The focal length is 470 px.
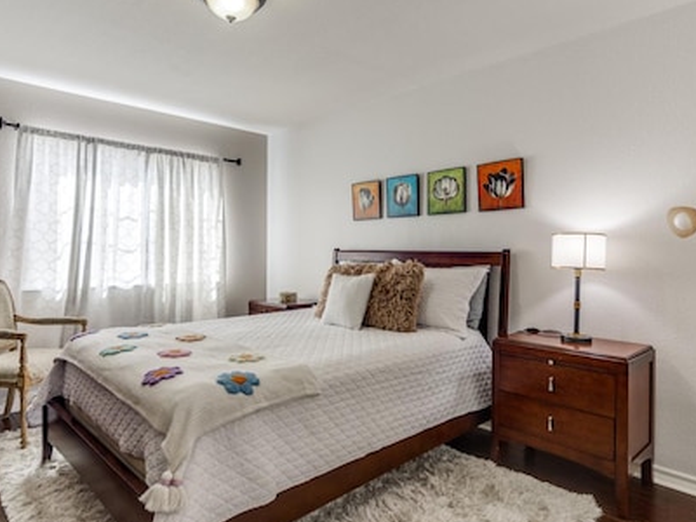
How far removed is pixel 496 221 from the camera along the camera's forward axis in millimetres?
3243

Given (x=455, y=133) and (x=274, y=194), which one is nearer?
(x=455, y=133)

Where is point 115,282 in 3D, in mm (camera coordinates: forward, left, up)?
(4025, 1998, -183)

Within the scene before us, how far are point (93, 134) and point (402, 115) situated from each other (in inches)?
102

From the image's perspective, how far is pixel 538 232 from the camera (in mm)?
3021

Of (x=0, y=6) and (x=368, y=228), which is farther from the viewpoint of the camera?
(x=368, y=228)

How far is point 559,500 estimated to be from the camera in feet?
7.53

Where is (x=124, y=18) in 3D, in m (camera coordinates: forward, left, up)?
(2.56, 1.24, 1.34)

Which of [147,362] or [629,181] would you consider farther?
[629,181]

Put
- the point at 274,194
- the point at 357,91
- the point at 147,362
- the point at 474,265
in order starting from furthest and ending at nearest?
the point at 274,194, the point at 357,91, the point at 474,265, the point at 147,362

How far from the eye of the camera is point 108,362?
207 cm

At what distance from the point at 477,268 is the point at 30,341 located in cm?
340

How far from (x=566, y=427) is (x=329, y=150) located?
3.09 m

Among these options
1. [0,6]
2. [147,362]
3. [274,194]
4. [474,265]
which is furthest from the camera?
[274,194]

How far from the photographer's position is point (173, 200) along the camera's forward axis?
14.1 ft

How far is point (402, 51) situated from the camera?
9.99 feet

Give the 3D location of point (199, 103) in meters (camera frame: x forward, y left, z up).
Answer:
(4.10, 1.31, 1.39)

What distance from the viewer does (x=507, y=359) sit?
2612 mm

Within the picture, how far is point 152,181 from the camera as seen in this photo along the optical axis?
165 inches

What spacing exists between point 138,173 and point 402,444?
127 inches

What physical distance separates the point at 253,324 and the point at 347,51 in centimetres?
190

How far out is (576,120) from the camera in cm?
283

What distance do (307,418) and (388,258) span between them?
207 centimetres
